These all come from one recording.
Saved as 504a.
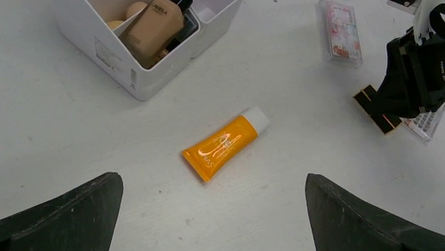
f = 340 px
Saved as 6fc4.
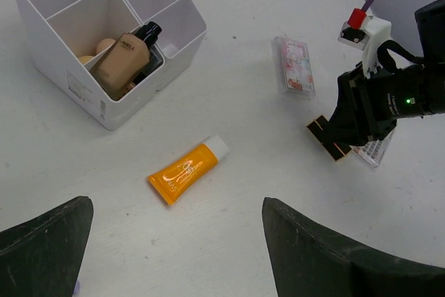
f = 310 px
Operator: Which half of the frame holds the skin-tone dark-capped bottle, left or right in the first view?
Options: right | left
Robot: left
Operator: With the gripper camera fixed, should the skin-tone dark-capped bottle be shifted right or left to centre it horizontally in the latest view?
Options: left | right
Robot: right
